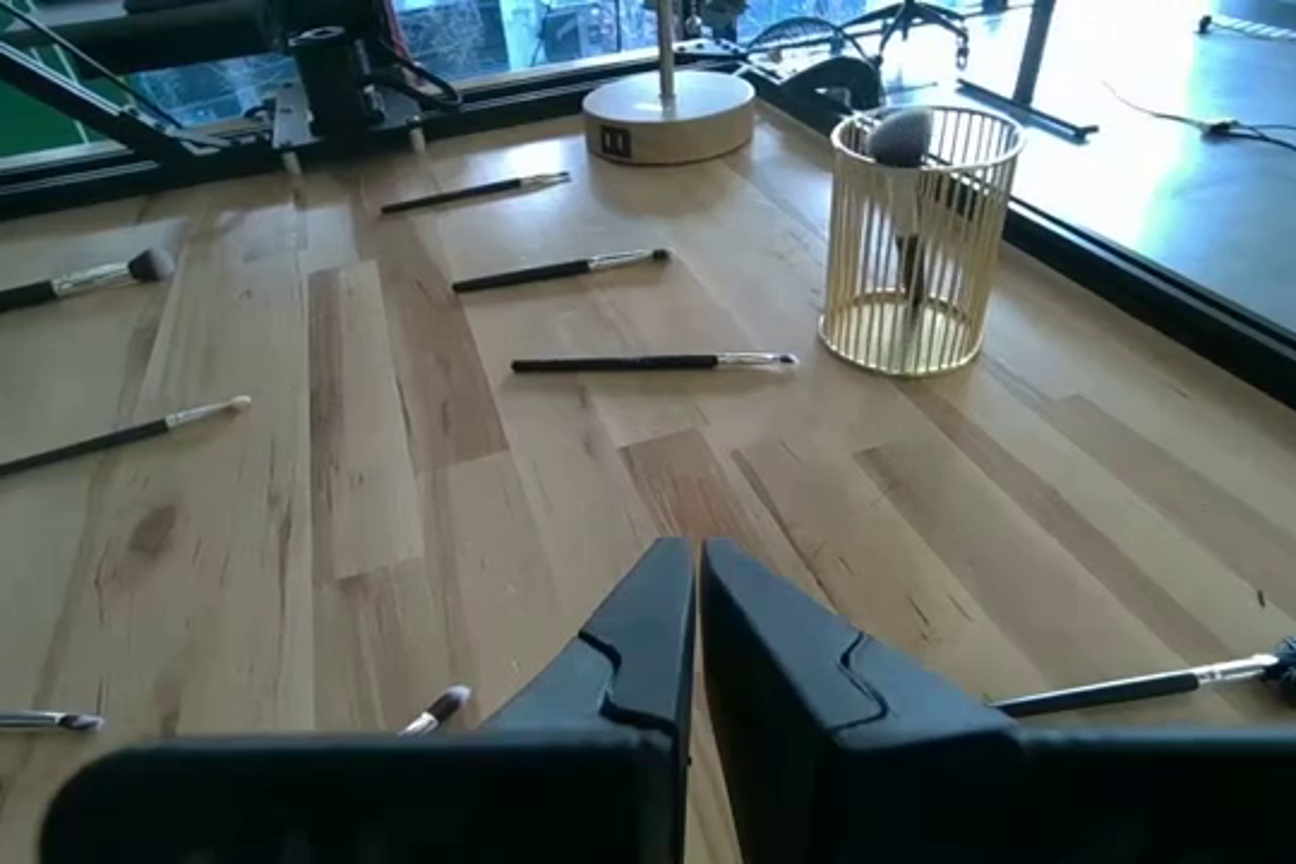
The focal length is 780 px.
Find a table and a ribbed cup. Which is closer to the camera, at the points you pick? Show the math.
Table: pixel (1002, 553), depth ≈ 28.0 cm
Ribbed cup: pixel (920, 236), depth ≈ 33.6 cm
Comparison: 28.0 < 33.6
Answer: table
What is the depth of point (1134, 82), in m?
3.137
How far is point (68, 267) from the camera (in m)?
0.530
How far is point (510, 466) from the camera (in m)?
0.338
